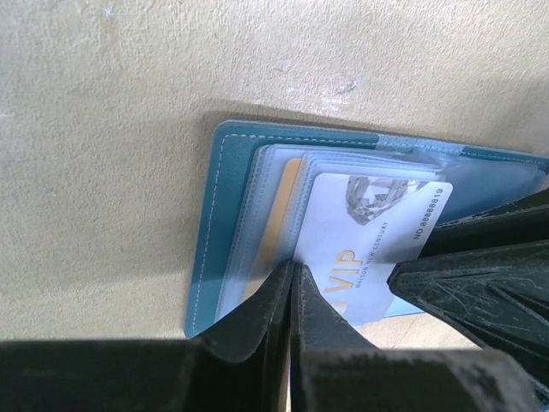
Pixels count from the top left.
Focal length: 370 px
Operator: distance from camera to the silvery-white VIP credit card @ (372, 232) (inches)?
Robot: The silvery-white VIP credit card @ (372, 232) sits about 5.6 inches away.
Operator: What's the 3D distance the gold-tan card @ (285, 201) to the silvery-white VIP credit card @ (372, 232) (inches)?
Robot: Around 1.5 inches, point to point.
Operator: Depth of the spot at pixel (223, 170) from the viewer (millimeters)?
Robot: 120 millimeters.
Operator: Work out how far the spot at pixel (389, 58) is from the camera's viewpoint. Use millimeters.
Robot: 118 millimeters or so.
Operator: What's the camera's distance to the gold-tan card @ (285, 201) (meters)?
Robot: 0.127 meters.
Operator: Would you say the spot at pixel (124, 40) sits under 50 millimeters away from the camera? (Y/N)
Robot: N.
